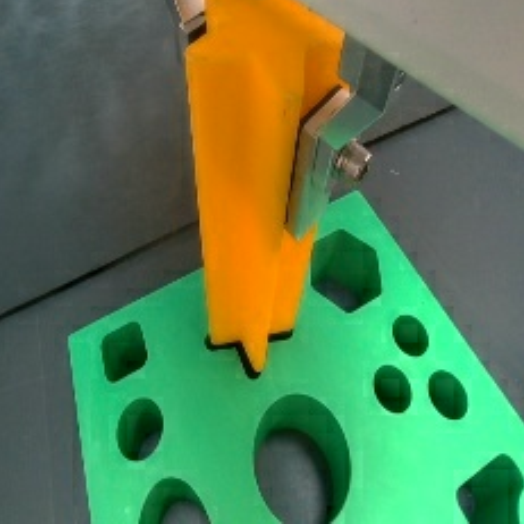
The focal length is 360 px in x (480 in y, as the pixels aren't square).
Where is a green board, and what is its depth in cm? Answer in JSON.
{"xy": [409, 423], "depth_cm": 19.6}
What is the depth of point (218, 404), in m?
0.206
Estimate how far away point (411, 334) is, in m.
0.234
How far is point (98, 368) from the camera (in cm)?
21.9
